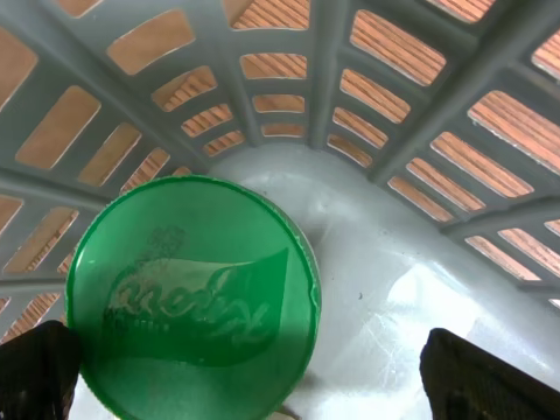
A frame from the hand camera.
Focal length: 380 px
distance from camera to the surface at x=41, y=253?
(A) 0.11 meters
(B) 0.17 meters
A
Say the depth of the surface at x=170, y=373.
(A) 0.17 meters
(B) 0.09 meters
B
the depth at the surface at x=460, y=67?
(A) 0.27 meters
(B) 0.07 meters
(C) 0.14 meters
B
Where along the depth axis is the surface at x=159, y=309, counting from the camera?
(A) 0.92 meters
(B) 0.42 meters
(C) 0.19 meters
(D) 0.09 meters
D
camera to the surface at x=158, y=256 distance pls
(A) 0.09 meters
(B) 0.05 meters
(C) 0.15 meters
A
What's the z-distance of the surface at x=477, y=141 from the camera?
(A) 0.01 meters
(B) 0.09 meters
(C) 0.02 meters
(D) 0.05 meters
B
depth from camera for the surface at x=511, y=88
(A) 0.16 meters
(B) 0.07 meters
B
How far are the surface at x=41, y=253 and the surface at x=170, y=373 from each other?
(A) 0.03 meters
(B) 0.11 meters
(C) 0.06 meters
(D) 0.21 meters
C
